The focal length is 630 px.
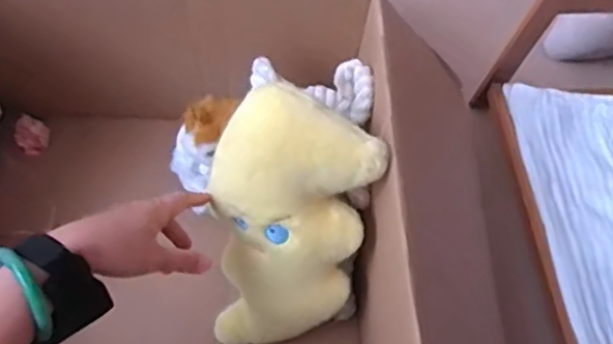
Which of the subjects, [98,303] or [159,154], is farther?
[159,154]

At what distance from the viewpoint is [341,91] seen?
0.661m

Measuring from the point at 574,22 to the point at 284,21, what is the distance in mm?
492

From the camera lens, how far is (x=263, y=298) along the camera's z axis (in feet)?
2.043

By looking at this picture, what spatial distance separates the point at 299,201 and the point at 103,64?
0.373 m

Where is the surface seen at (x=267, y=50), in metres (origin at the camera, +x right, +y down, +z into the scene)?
(-0.043, -0.134, 0.698)

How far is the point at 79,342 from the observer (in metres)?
0.630

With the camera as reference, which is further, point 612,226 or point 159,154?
point 159,154

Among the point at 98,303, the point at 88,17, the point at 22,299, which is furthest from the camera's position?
the point at 88,17

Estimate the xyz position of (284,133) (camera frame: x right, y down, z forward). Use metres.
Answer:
(-0.019, -0.034, 0.547)

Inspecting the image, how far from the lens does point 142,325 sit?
659mm

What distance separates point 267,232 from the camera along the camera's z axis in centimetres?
58.9

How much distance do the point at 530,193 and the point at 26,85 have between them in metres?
0.639

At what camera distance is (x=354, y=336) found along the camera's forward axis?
702mm

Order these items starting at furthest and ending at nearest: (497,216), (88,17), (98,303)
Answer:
1. (497,216)
2. (88,17)
3. (98,303)

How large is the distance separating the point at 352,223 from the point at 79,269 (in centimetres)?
25.0

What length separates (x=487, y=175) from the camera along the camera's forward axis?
2.702 ft

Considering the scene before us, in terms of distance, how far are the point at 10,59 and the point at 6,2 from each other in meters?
0.091

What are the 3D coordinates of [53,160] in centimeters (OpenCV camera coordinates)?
(-32.8, -1.5, 81.2)

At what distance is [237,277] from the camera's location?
642 millimetres

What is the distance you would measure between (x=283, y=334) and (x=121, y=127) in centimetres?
38.8

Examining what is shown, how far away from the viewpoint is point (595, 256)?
0.750m

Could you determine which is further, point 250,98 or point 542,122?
point 542,122
